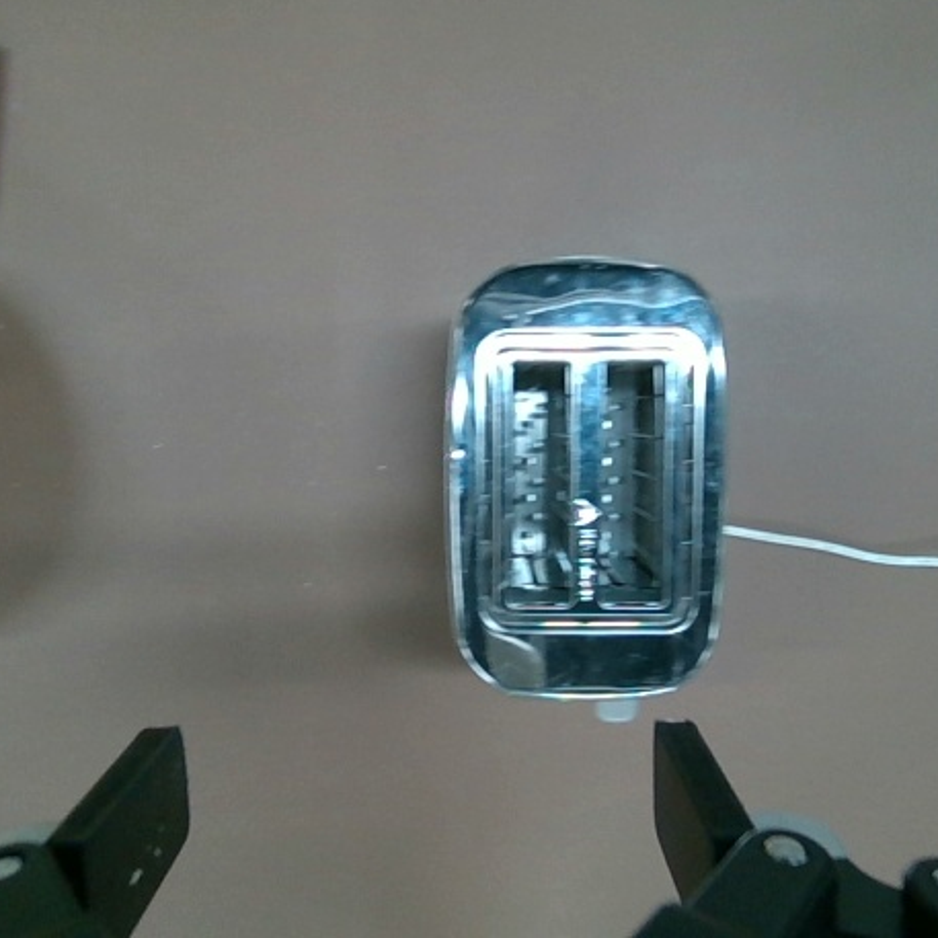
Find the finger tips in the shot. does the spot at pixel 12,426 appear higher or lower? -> higher
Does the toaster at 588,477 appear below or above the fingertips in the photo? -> above
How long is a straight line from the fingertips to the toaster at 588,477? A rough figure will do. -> roughly 294 millimeters
